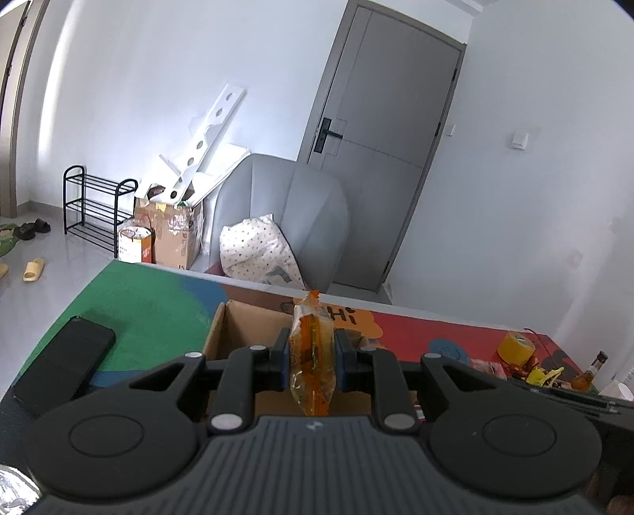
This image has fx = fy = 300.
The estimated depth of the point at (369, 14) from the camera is 4.5 ft.
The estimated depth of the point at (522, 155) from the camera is 3.2 ft.
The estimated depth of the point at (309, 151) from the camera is 5.8 ft.
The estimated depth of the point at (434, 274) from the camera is 5.2 ft.
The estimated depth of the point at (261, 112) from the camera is 5.3 ft.
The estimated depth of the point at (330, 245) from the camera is 3.3 ft.
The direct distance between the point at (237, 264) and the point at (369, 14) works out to 5.8 ft.
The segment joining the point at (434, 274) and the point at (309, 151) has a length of 3.5 ft.
